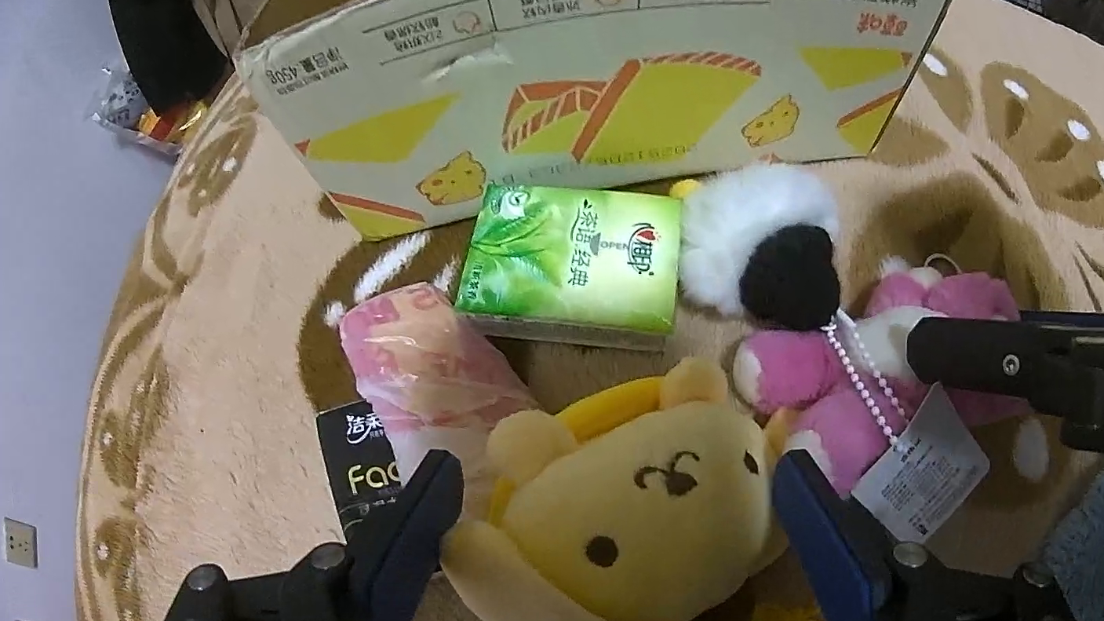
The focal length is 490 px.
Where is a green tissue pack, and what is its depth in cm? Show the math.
Pixel: (574, 263)
Edge pixels: (470, 243), (677, 268)
Apparent size = sqrt((677 - 470)**2 + (268 - 243)**2) = 209 px
Real size ~ 7.3 cm
Distance from the camera = focal length * real size / apparent size = 490 * 7.3 / 209 = 17.1 cm
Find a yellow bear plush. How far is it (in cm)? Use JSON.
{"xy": [625, 522], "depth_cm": 9.7}
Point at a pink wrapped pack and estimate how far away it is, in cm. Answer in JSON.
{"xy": [425, 365], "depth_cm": 14.8}
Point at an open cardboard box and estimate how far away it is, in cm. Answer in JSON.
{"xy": [602, 82], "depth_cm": 14.3}
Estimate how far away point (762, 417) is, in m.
0.154
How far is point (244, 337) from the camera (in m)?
0.184
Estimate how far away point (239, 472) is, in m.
0.160
